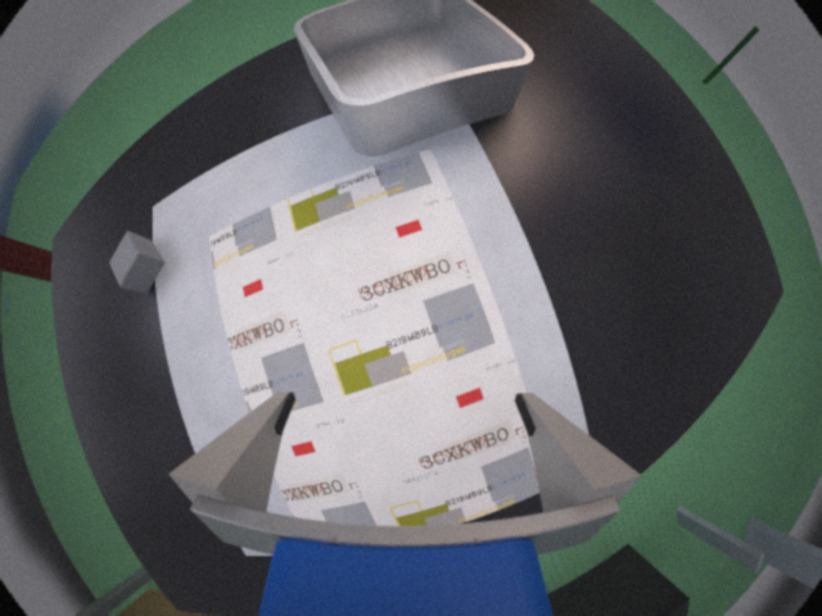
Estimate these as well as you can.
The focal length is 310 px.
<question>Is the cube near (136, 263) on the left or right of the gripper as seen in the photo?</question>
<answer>left</answer>
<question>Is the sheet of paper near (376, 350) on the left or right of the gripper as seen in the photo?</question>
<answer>left</answer>
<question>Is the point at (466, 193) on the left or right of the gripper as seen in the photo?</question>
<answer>right</answer>
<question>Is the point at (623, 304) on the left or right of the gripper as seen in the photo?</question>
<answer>right</answer>
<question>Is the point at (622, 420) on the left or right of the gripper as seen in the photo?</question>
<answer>right</answer>
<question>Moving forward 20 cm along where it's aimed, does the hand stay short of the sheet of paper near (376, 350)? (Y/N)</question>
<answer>N.</answer>
